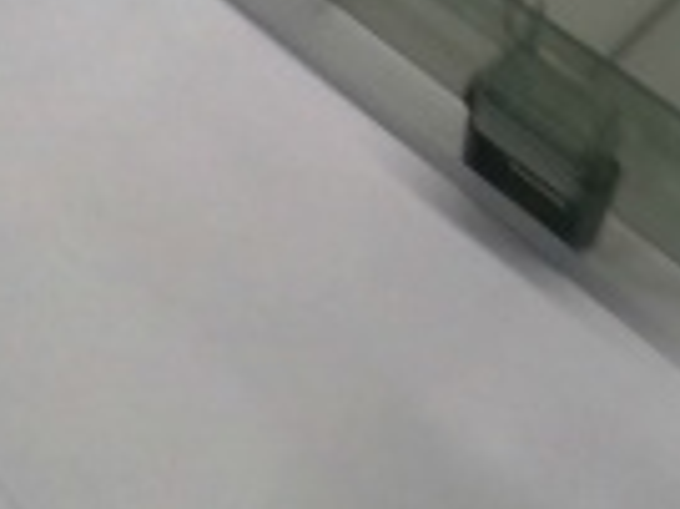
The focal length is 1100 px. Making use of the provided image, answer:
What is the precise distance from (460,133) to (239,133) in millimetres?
41

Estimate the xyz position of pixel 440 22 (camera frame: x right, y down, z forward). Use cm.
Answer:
(1.6, -3.7, 17.7)

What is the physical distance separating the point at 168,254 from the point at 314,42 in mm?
50

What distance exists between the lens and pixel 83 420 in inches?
7.22

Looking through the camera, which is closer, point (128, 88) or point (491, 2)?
point (491, 2)

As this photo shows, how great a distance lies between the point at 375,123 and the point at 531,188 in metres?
0.038

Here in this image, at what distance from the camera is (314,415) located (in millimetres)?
180

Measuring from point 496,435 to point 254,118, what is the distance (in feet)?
0.243

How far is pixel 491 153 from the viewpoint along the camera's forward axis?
0.585 feet

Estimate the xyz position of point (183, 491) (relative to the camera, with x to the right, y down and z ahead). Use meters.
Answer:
(-0.025, 0.038, 0.177)

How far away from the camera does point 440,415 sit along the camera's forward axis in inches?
6.99

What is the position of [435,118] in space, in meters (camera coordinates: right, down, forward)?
(0.017, -0.025, 0.200)

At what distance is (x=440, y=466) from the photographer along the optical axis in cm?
17.4

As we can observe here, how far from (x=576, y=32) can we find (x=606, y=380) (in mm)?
57

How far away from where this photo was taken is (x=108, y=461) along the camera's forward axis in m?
0.180

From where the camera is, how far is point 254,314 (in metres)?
0.188

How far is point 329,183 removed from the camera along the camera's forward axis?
0.197 m

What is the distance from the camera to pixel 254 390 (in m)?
0.182
